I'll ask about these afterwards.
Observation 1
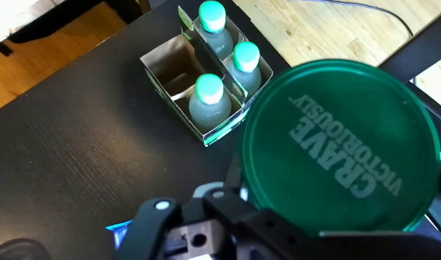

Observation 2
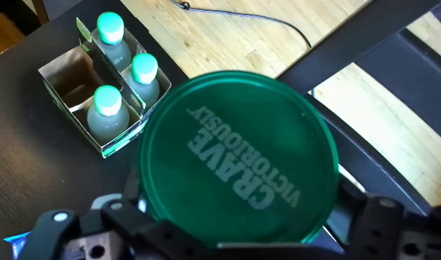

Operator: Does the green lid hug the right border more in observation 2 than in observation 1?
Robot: no
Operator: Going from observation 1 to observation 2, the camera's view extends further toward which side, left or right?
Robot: right
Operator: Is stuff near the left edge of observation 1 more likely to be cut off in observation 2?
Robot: yes
